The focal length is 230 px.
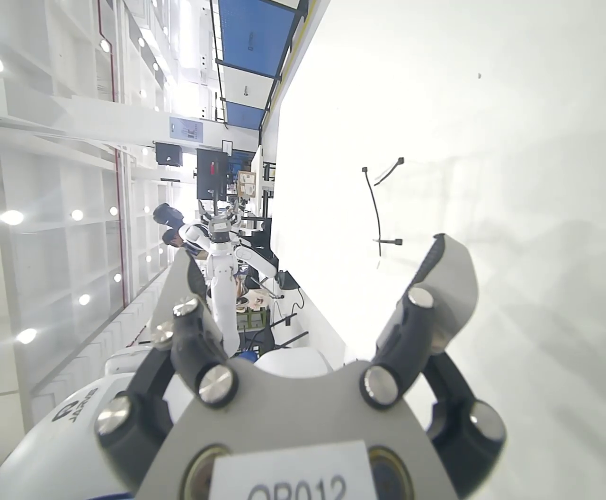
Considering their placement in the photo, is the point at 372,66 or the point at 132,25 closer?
the point at 372,66

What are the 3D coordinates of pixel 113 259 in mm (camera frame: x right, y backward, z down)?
(-4916, -5338, 536)

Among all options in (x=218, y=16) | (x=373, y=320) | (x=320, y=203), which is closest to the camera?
(x=373, y=320)

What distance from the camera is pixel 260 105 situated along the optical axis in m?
4.42

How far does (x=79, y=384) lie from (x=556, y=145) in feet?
22.25

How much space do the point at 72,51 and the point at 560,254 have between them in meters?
7.56

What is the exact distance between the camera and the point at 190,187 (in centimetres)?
586.2

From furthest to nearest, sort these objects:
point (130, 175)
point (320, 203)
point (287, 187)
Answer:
point (130, 175) > point (287, 187) > point (320, 203)

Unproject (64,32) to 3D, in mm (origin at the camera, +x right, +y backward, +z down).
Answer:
(-4835, -4113, -4088)

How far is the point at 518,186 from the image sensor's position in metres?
0.13

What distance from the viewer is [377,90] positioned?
0.26 m

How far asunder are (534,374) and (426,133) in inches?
7.27

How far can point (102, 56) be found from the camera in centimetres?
473.0

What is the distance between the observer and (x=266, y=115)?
188.28 inches

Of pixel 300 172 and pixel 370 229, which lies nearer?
pixel 370 229

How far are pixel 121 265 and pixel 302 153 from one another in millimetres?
7021

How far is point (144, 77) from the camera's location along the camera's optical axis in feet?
17.00

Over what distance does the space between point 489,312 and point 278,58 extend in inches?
163.48

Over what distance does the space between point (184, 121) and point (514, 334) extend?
21.268 feet

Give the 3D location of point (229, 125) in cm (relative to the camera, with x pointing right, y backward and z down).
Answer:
(-190.1, -524.5, -279.9)

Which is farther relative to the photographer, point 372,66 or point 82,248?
point 82,248

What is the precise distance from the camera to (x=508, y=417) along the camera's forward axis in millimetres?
125

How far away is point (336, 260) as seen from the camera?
0.34 m
